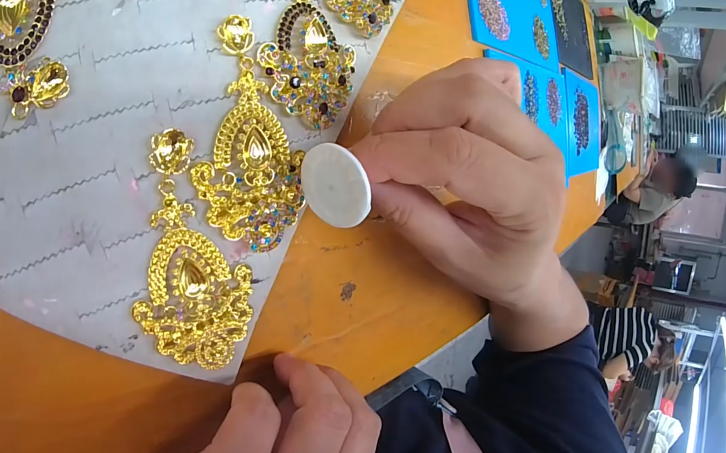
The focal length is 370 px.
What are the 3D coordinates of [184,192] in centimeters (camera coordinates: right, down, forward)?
(-5.9, -1.1, 11.1)

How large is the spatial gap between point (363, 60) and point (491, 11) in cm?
15.9

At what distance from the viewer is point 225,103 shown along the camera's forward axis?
11.6 centimetres

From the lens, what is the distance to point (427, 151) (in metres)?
0.11

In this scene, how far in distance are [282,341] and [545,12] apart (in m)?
0.41

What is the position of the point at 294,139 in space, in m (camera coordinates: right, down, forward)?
(-0.027, -0.034, 0.138)

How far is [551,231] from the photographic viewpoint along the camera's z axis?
12.6 centimetres

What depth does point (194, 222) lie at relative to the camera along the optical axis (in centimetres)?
11.5

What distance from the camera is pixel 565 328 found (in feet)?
0.88

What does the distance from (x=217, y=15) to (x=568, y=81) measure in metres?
0.43

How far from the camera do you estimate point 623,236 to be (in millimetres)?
5823

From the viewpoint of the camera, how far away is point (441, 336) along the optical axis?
25.3 centimetres

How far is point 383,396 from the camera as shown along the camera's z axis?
0.22m

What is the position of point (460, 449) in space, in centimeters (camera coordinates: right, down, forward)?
(6.6, 15.2, 20.7)

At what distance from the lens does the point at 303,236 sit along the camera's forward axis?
159 millimetres

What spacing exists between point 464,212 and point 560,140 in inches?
11.67
